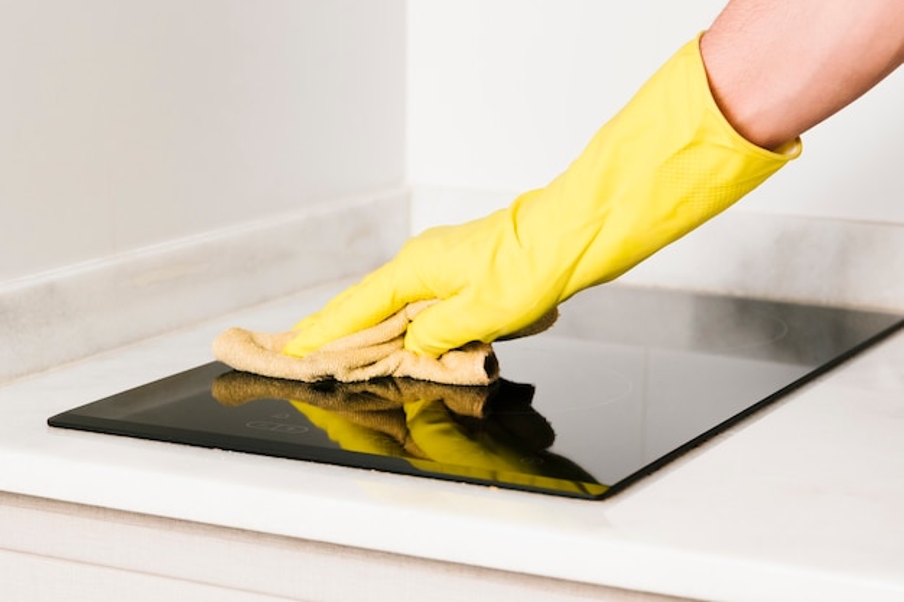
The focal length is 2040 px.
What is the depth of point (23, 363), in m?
1.132
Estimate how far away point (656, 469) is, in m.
0.972
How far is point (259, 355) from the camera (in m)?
1.130
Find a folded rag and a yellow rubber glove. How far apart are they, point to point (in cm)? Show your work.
Folded rag: at (363, 355), depth: about 112.3 cm
Yellow rubber glove: at (565, 224), depth: about 106.1 cm
Gap in the image plane: about 12.9 cm
Depth gap = 112.3 - 106.1 = 6.2 cm
Total distance = sqrt(gap in the image plane^2 + depth gap^2) = sqrt(12.9^2 + 6.2^2) = 14.3 cm
